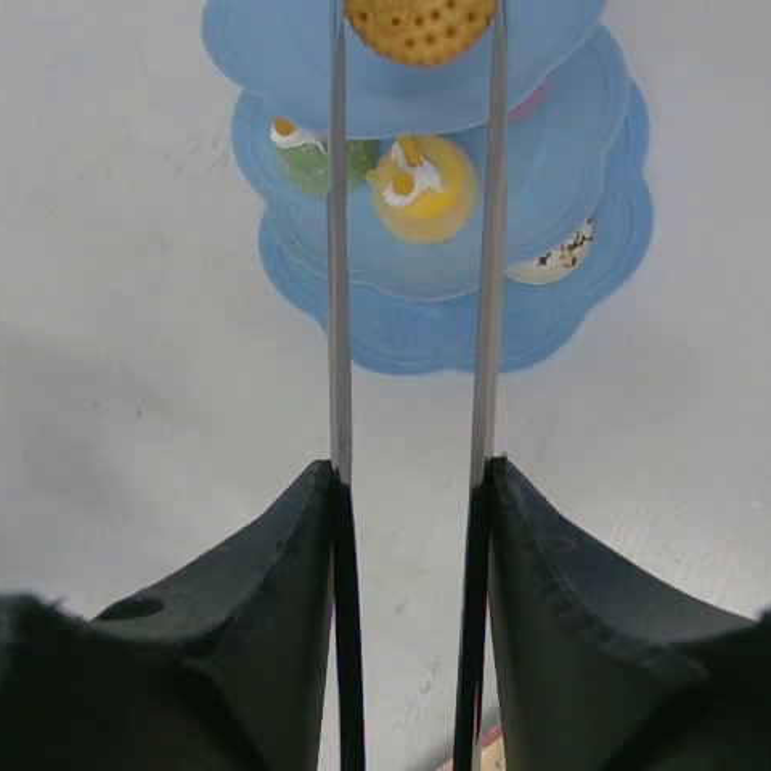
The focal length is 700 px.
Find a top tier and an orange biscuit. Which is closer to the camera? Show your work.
Top tier: pixel (269, 36), depth: about 25.1 cm
Orange biscuit: pixel (410, 39), depth: about 20.0 cm
Depths: 20.0 < 25.1
Answer: orange biscuit
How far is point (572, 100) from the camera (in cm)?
34.4
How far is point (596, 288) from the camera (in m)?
0.443
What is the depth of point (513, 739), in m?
0.108
